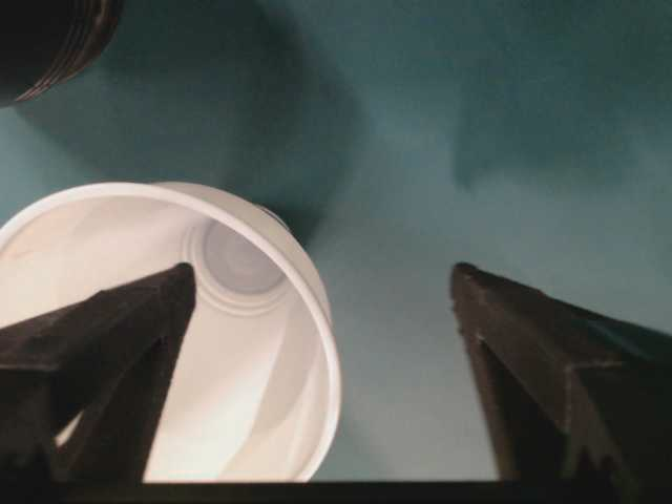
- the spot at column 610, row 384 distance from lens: 0.067 m.
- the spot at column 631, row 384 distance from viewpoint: 0.067 m.
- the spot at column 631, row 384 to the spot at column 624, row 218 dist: 0.139 m.
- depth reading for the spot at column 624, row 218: 0.192 m.
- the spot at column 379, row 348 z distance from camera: 0.216 m.
